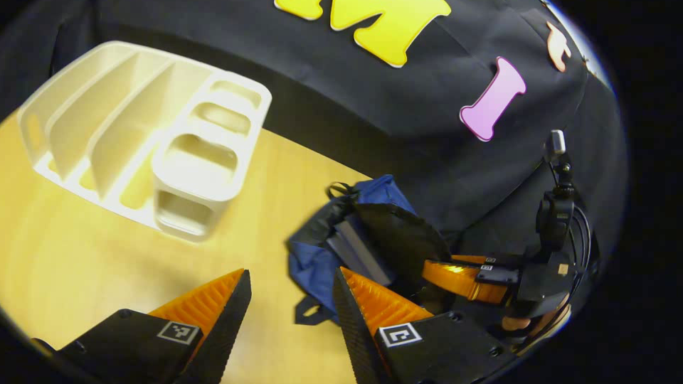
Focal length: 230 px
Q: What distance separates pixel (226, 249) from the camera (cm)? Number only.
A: 30.8
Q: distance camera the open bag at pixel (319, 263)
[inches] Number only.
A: 13.9
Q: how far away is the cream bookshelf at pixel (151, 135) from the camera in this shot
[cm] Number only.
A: 30.3
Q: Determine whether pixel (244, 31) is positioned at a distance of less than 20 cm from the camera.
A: No.
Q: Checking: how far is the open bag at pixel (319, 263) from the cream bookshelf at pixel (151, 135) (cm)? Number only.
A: 41.4
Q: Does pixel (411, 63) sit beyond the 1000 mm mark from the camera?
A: No.
